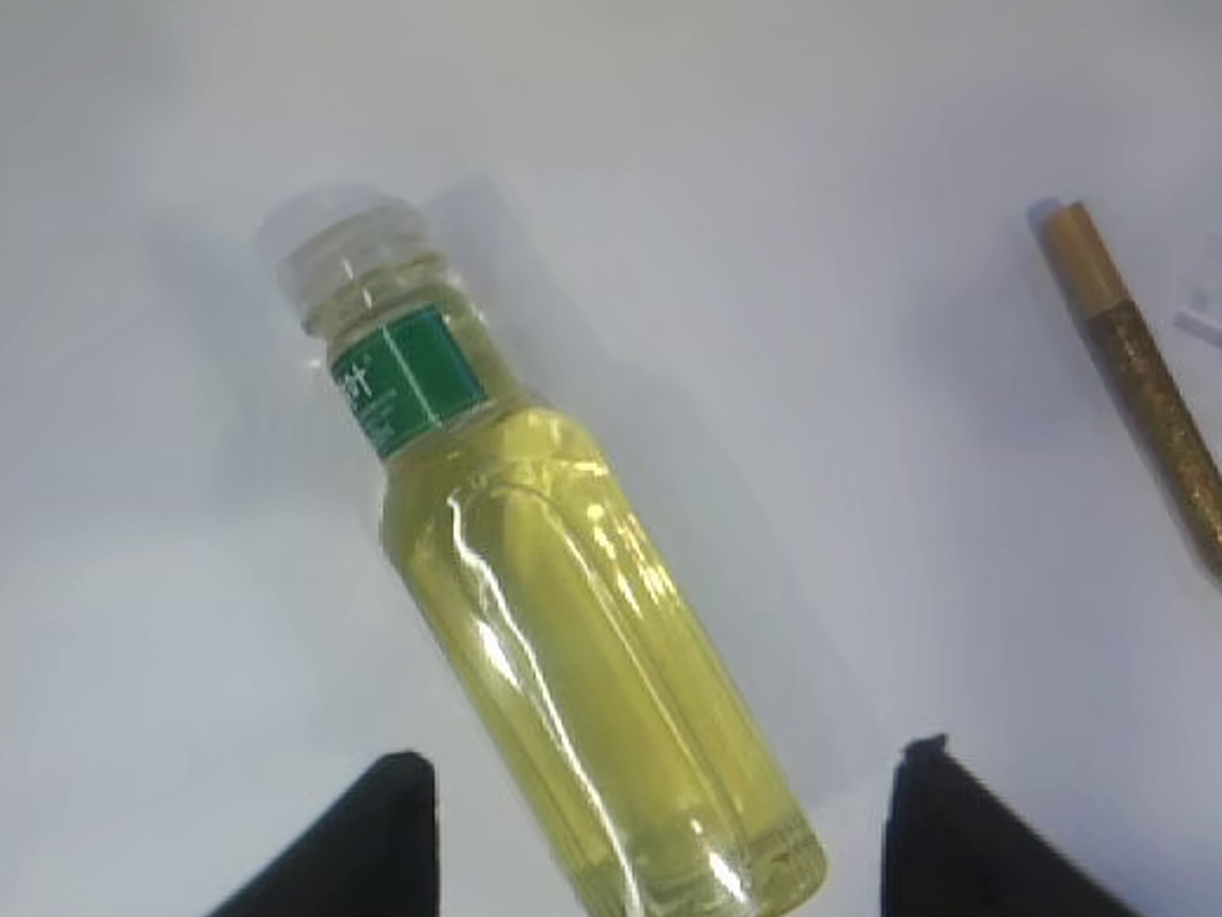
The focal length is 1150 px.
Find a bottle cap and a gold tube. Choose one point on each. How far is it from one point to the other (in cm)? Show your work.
Bottle cap: pixel (334, 233), depth ≈ 29.6 cm
Gold tube: pixel (1159, 412), depth ≈ 33.6 cm
Difference in the image plane ≈ 23.2 cm
Depth difference = 33.6 - 29.6 = 4.0 cm
Distance = √(difference in the image plane² + depth difference²) = √(23.2² + 4.0²) = 23.5 cm
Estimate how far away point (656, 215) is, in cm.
33.8
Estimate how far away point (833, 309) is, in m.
0.34
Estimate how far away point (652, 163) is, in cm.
33.8
